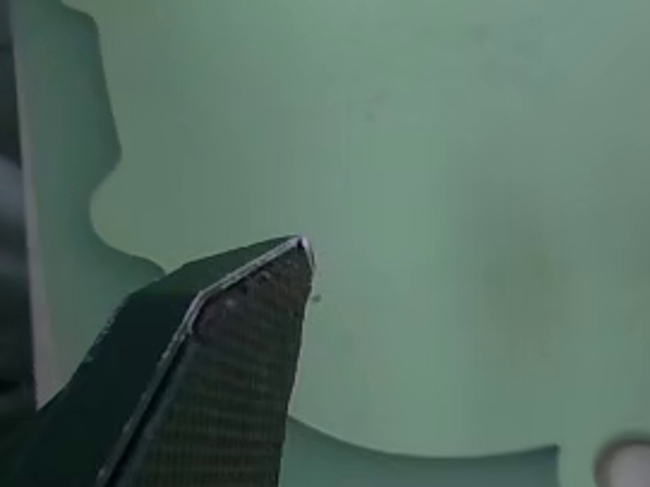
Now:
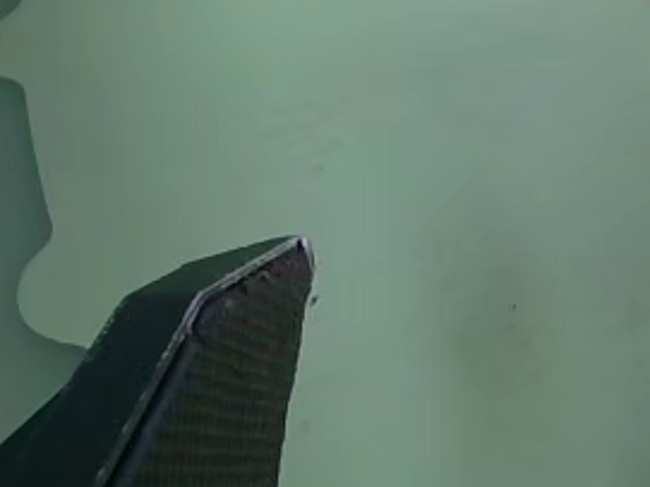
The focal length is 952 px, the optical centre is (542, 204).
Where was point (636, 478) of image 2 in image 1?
[639, 409]
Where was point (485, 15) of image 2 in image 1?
out of view
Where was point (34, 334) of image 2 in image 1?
[106, 247]
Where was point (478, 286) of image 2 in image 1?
[506, 231]
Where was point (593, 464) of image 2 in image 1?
[601, 394]
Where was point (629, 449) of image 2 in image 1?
[634, 384]
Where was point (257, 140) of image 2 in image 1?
[310, 85]
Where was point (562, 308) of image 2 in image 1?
[581, 256]
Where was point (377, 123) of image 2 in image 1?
[421, 77]
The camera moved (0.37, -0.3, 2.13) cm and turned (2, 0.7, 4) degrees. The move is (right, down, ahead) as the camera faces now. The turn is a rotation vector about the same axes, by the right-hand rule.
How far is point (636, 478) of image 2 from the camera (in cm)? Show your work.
Same point in image 1: (639, 409)
Lens distortion: small
Corrected for the turn = (639, 409) rotated by (-2, -0.7, -4) degrees = (643, 437)
Disparity in y = 437 - 478 = -41 px
Pixels from centre = 437 - 204 = 233 px
Depth = (focal length * move down - pixels from centre * move ahead) / disparity = (952 * (-0.3) - 233 * 2.13) / (-41) = (-285.6 - 496.29) / (-41) = -781.89 / (-41) = 19.1 cm
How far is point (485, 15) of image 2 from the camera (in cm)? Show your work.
Same point in image 1: out of view, so can't triangulate
Estimated depth: about 28.3 cm
